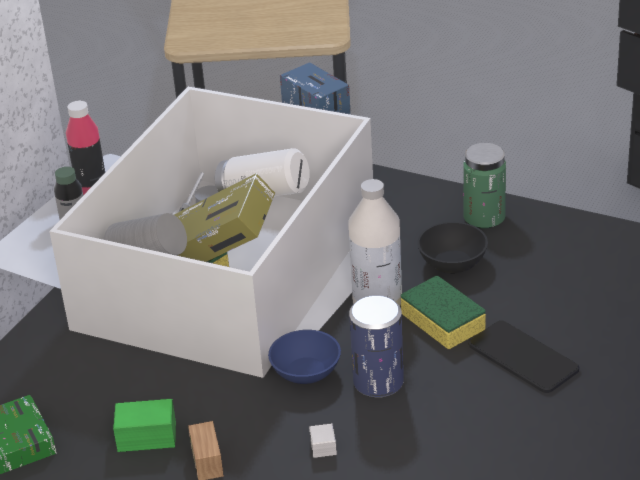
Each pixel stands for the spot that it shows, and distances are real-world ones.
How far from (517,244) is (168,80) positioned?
229.9 centimetres

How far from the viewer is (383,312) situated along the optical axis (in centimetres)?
188.6

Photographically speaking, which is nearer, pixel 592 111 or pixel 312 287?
pixel 312 287

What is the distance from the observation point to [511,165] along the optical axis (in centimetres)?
385.7

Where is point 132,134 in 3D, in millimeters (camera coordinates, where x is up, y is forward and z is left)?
(289, 4091, 513)

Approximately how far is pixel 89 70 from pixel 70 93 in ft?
0.444

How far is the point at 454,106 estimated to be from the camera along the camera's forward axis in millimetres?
4112

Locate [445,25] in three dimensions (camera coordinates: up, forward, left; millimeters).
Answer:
(645, 4495, -377)

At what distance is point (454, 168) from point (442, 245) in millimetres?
1698

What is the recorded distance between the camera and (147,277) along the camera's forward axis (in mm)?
1963

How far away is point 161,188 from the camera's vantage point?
88.60 inches

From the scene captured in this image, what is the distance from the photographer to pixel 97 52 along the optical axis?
14.715 ft

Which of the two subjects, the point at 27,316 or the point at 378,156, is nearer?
the point at 27,316

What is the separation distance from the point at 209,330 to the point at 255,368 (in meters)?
0.079

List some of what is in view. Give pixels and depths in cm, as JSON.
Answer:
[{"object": "bowl", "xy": [304, 356], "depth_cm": 200.6}]

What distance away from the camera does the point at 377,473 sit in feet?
5.996

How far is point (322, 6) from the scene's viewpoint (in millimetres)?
3640

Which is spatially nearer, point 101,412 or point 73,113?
point 101,412
